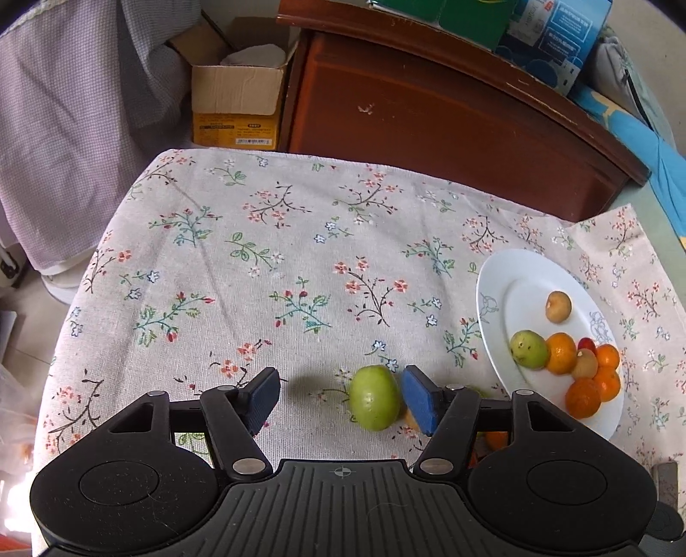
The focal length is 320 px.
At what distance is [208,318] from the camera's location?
0.186 metres

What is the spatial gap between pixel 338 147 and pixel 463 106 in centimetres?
13.4

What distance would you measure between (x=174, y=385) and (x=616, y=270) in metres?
0.514

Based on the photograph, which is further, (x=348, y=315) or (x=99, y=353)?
(x=348, y=315)

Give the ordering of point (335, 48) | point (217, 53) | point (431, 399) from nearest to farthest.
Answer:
point (431, 399) → point (335, 48) → point (217, 53)

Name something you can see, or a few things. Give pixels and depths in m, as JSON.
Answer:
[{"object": "cardboard box", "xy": [238, 99], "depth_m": 0.350}]

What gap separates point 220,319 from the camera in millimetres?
187

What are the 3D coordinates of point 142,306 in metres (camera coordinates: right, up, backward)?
(-0.128, -0.007, -0.176)

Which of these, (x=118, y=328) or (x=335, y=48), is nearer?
(x=118, y=328)

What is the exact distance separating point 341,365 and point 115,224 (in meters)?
0.207

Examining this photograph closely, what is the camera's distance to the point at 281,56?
0.429 m

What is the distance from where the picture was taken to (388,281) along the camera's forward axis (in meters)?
0.238

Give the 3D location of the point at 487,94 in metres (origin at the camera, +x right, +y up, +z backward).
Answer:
(0.138, 0.194, -0.240)

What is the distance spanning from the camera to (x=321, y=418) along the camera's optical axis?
169 mm

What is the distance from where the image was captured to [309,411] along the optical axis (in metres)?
0.169

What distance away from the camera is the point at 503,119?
26.2 centimetres

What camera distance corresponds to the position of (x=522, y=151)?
0.292 meters

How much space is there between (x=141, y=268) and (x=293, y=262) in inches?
4.38
